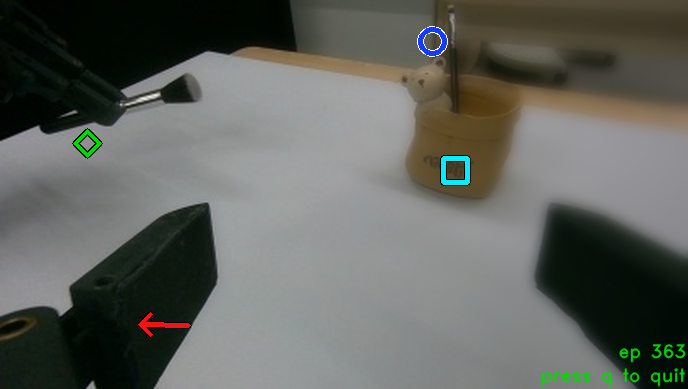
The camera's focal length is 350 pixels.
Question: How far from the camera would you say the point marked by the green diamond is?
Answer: about 43.9 cm

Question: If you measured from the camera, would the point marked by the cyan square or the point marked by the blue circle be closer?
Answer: the point marked by the cyan square

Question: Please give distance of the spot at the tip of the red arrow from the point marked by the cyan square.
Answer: about 24.7 cm

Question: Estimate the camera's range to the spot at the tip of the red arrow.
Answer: about 6.1 cm

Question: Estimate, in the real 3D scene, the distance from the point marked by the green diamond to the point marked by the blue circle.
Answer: about 136.3 cm

